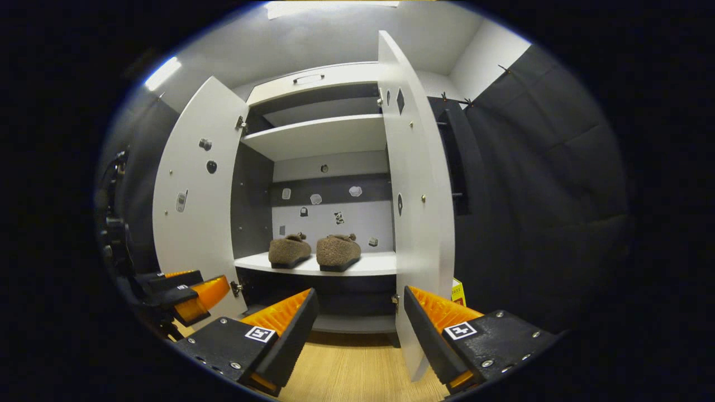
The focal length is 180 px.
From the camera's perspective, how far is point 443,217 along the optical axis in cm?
13.9

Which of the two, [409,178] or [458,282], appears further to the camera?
[458,282]

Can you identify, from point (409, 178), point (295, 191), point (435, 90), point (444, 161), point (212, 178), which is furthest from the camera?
point (435, 90)

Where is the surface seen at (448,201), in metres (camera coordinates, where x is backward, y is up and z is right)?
(-0.140, 0.004, 0.078)

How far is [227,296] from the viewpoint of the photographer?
344 mm

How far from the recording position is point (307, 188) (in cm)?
72.0

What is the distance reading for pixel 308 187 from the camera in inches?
28.37

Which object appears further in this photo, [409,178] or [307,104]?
[307,104]

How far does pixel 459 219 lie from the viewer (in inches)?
29.55

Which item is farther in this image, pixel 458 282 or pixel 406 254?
pixel 458 282

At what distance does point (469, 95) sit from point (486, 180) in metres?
1.351

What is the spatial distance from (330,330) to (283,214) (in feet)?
1.781

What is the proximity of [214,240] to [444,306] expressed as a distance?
0.516 metres

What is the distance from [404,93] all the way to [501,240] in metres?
0.908

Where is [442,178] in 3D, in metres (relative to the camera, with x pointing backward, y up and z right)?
(-0.144, 0.027, 0.075)

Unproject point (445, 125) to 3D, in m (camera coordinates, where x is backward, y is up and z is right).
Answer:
(-0.844, 0.518, 0.502)

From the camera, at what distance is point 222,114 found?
34.6 cm

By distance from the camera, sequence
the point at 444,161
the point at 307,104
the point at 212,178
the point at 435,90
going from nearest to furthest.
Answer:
the point at 444,161, the point at 212,178, the point at 307,104, the point at 435,90

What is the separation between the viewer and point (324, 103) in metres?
0.564

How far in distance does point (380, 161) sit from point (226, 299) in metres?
0.789

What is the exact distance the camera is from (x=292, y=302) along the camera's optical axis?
0.114 meters

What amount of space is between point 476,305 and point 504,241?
409 mm

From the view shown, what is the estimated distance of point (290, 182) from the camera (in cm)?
72.8
